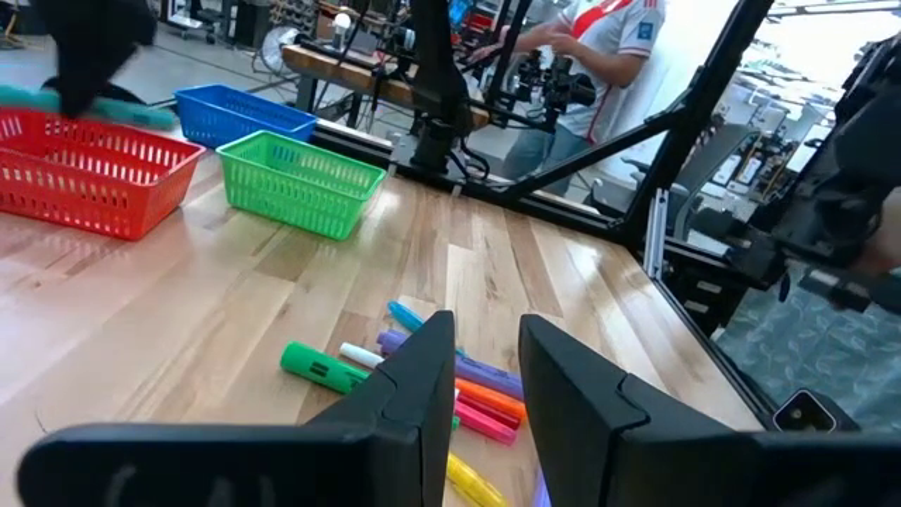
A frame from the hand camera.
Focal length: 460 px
- the green tray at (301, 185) distance along gripper axis: 13.8 inches
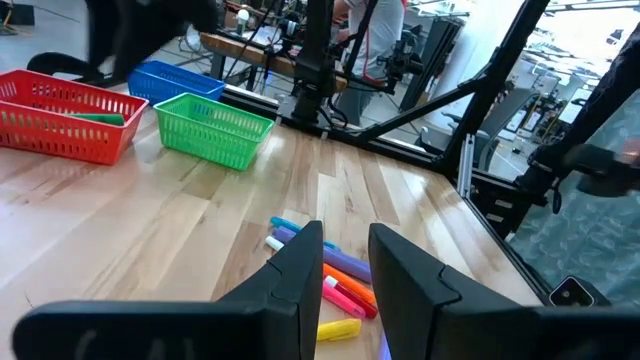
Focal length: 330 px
- the blue marker at (278, 223) distance along gripper axis: 9.9 inches
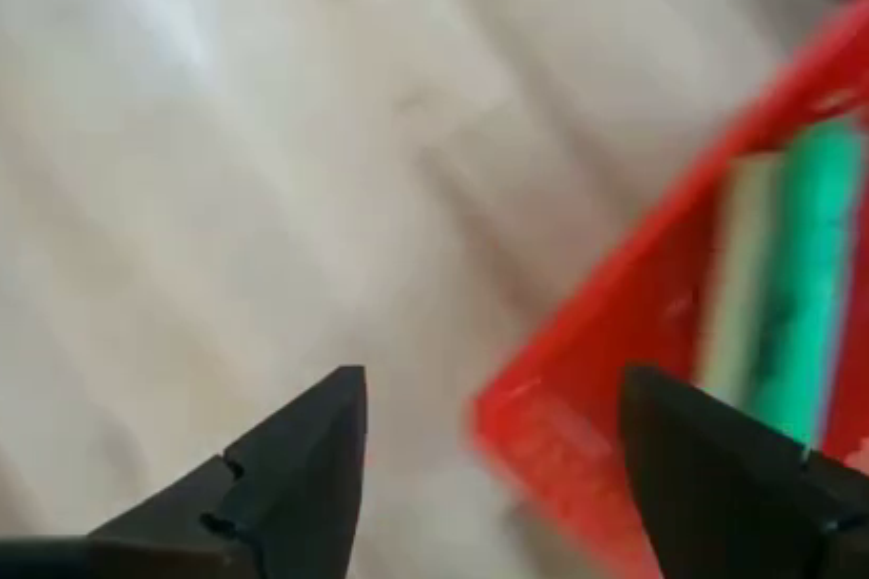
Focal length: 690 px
- the teal marker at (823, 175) distance along gripper axis: 3.2 inches
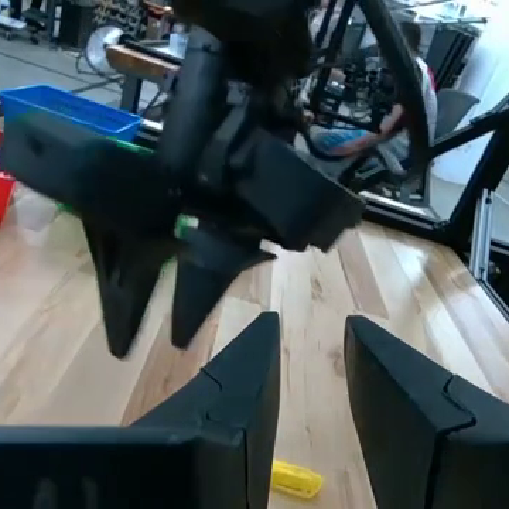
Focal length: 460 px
- the yellow marker at (296, 481) distance along gripper axis: 4.3 inches
